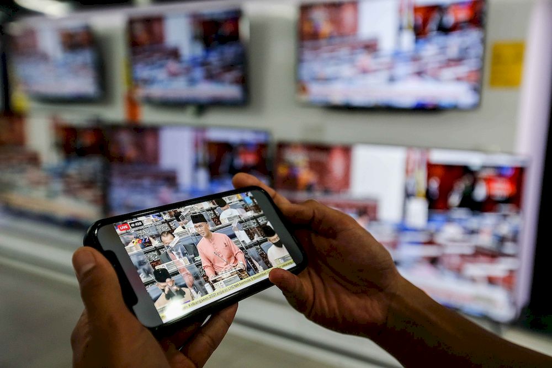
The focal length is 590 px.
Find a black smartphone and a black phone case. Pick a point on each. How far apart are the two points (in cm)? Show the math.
Black smartphone: at (196, 254), depth: about 43.3 cm
Black phone case: at (207, 309), depth: about 41.2 cm
Difference in the image plane: about 3.7 cm
Depth difference = 43.3 - 41.2 = 2.1 cm
Distance = sqrt(difference in the image plane^2 + depth difference^2) = sqrt(3.7^2 + 2.1^2) = 4.3 cm
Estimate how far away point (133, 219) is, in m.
0.420
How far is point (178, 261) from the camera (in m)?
0.420
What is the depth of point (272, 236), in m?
0.480
